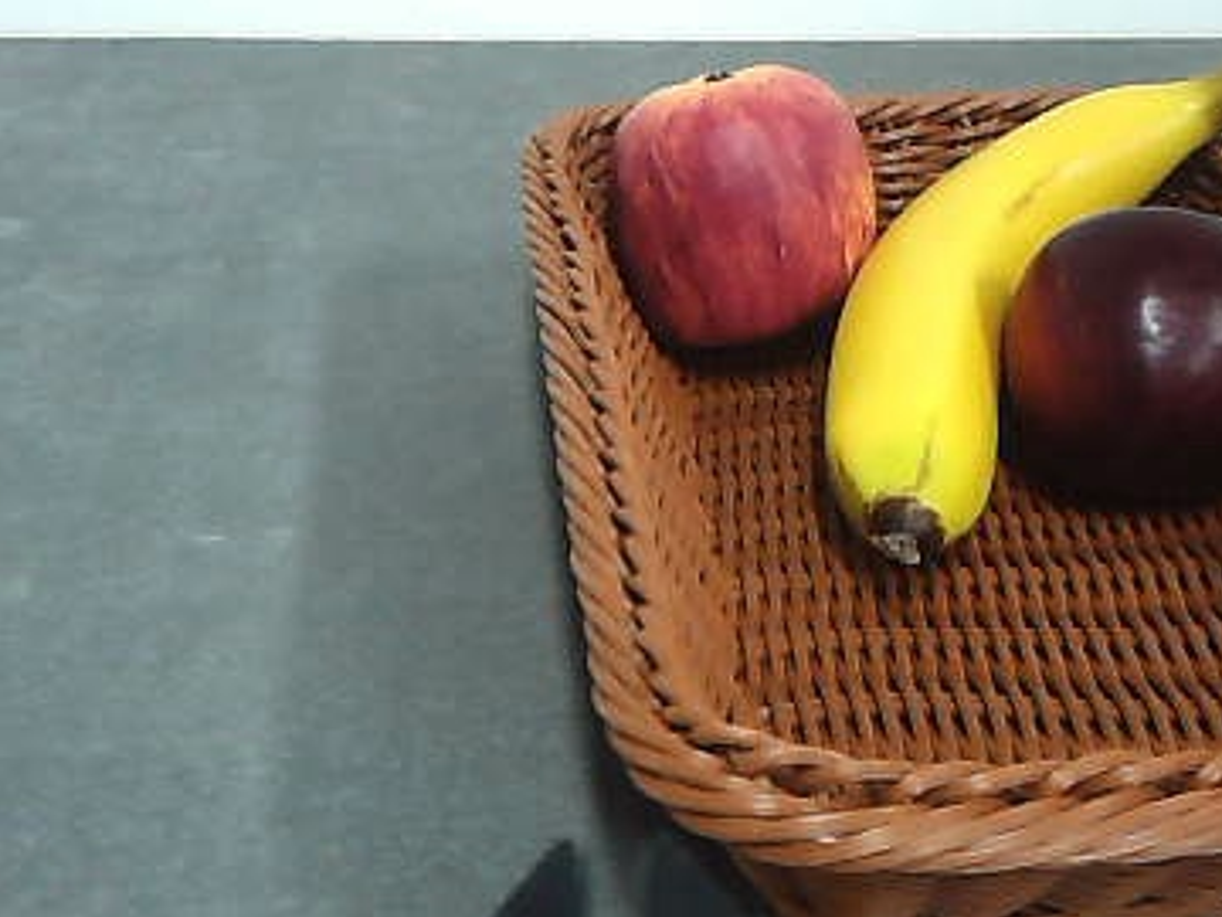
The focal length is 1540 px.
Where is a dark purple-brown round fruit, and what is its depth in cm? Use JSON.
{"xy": [1152, 324], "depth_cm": 33.4}
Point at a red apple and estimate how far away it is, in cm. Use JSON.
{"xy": [745, 191], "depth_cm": 38.1}
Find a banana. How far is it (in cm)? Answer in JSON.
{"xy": [911, 402], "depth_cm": 33.6}
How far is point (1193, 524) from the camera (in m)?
0.361
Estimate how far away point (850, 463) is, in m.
0.330
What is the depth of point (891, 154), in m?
0.448
